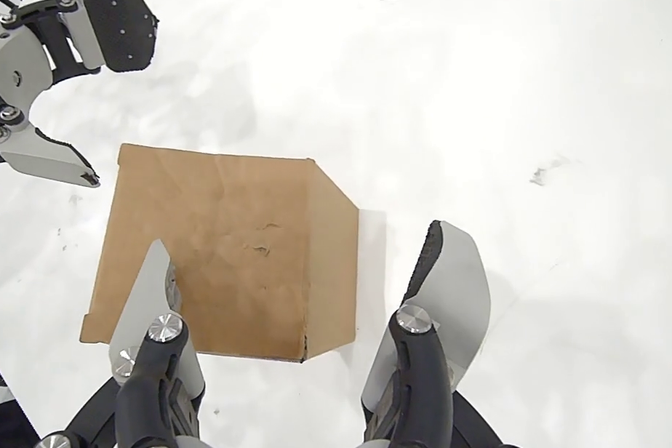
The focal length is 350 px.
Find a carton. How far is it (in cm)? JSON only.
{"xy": [230, 226], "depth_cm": 13.4}
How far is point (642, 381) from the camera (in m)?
0.144
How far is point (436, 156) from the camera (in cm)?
20.5
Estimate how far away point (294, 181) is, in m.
0.139
